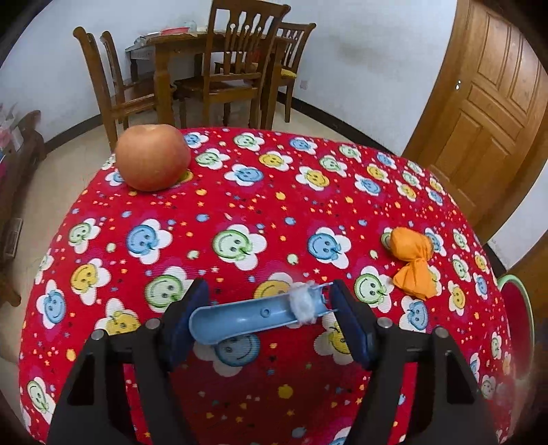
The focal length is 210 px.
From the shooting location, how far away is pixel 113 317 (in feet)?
0.33

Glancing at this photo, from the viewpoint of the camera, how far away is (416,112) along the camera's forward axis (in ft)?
3.53

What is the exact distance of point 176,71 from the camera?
1463 mm

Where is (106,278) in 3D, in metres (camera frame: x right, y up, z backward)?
(-0.121, -0.039, -0.117)

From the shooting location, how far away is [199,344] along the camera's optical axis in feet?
0.35

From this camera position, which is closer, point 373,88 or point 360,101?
point 373,88

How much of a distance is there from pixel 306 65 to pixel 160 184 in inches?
81.04

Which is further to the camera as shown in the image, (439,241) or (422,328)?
(439,241)

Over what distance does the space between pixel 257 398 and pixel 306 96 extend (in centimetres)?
217.0

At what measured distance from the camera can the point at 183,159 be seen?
0.599 feet

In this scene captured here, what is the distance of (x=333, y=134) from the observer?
5.427 feet

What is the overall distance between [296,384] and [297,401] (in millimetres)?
12

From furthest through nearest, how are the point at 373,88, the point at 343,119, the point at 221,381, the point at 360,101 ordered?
1. the point at 343,119
2. the point at 360,101
3. the point at 373,88
4. the point at 221,381

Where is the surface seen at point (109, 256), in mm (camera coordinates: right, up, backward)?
(-127, -24, -128)

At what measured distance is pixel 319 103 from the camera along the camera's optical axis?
1.69m

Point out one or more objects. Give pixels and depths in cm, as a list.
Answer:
- blue razor (253, 317): 10.0 cm

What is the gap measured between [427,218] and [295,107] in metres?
2.07

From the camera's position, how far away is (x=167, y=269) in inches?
5.25
